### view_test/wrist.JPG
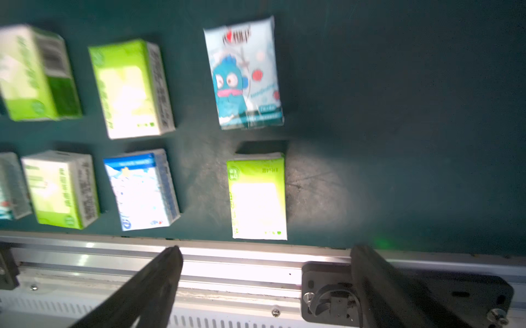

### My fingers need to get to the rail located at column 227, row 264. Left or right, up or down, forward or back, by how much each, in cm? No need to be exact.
Left by 4 cm, down by 12 cm and forward by 8 cm

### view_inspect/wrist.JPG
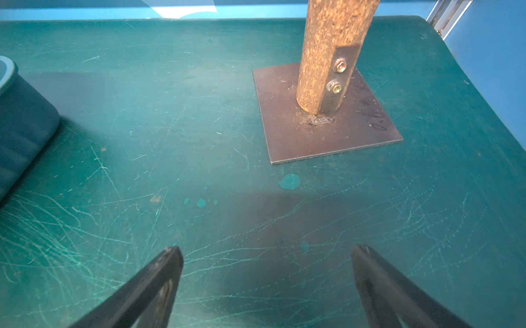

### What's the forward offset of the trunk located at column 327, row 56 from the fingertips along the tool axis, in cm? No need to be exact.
12 cm

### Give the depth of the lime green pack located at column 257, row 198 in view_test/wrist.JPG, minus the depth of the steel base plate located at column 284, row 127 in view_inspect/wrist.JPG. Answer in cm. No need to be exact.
-5 cm

